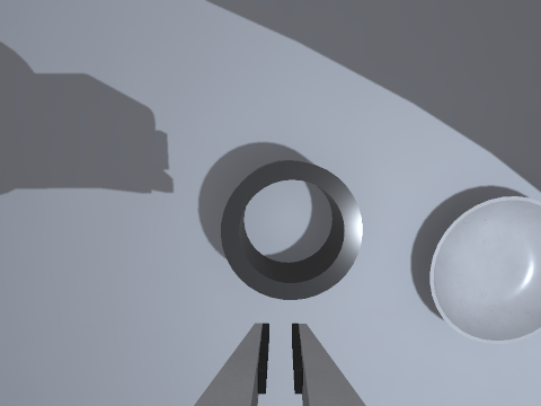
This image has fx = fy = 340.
the surface at x=5, y=399 distance from lens:
31.2 centimeters
estimated 3D distance, the bowl located at x=505, y=270 to the surface at x=105, y=344:
36.2 centimeters
the bowl located at x=505, y=270 z-depth:
29.2 centimeters
